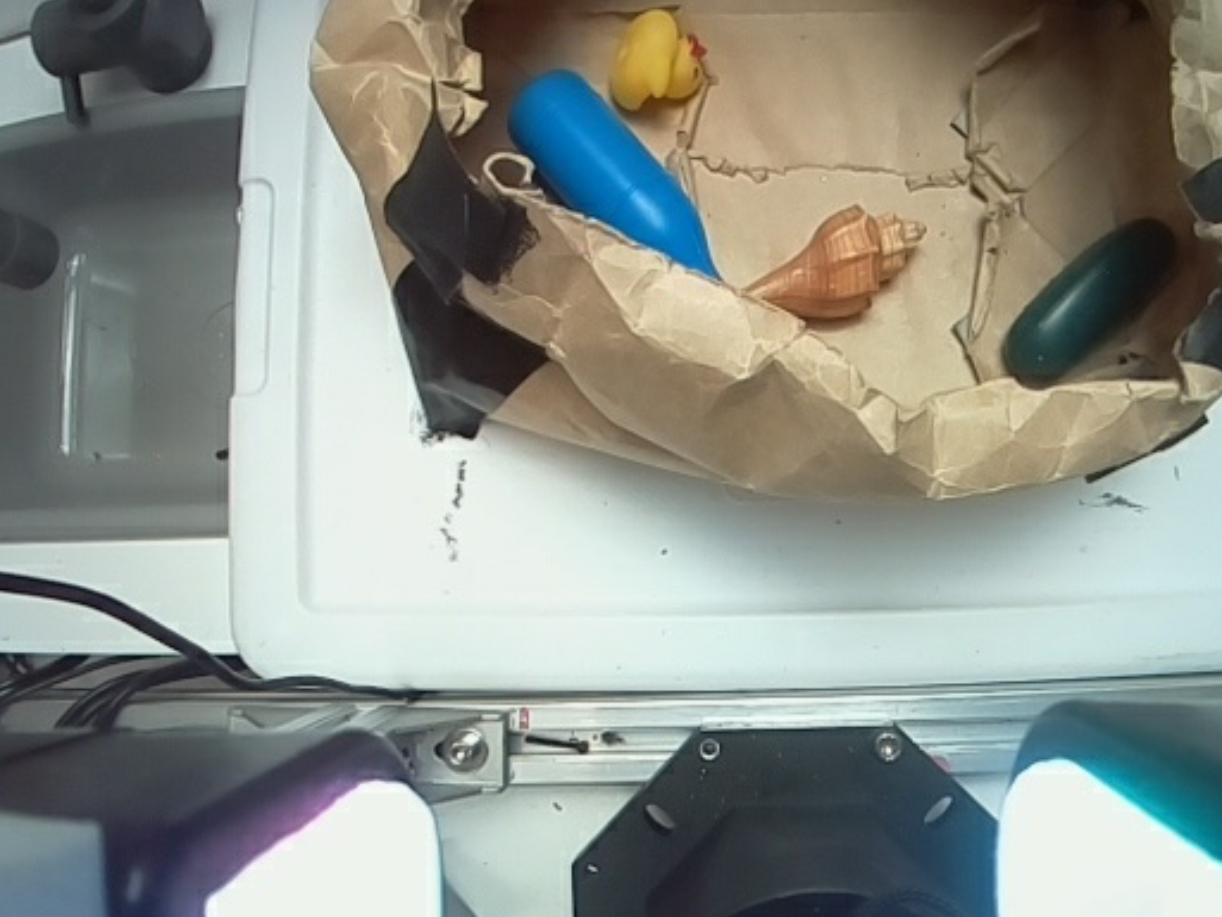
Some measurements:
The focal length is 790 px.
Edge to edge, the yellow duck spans 1.2 inches.
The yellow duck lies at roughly 10.9 inches from the camera.
